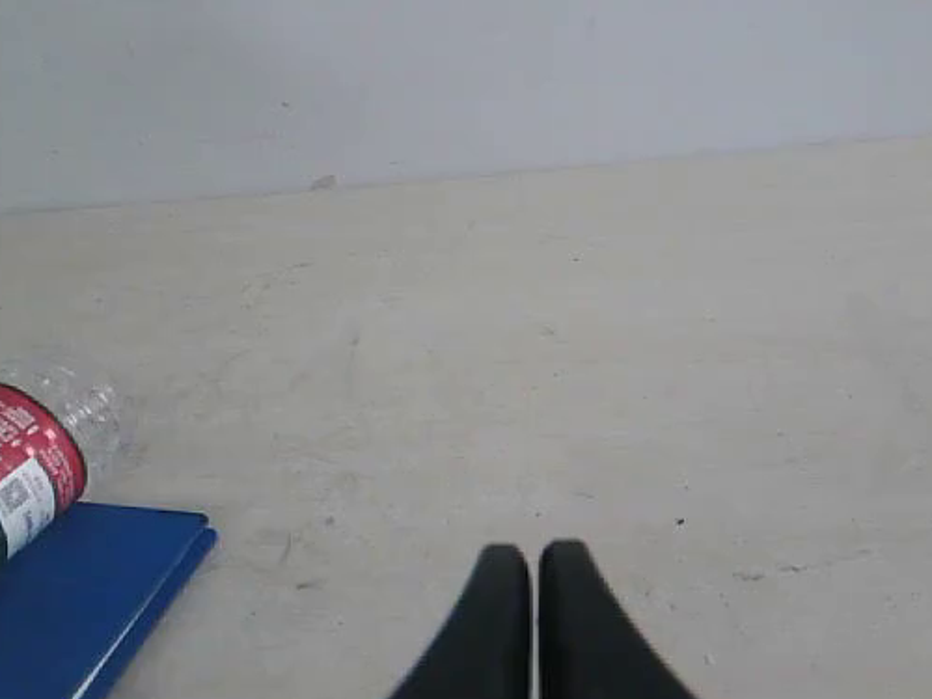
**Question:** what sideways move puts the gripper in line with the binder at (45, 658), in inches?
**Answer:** 6.9 inches to the left

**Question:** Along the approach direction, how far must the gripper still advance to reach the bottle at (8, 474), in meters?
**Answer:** 0.220 meters

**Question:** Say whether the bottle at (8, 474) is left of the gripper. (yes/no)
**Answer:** yes

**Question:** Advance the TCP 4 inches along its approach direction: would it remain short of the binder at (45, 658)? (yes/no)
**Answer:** yes

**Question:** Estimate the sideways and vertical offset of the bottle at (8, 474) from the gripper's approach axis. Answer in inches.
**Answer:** 7.9 inches to the left; 3.6 inches down

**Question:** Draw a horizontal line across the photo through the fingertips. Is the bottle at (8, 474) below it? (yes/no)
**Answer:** no

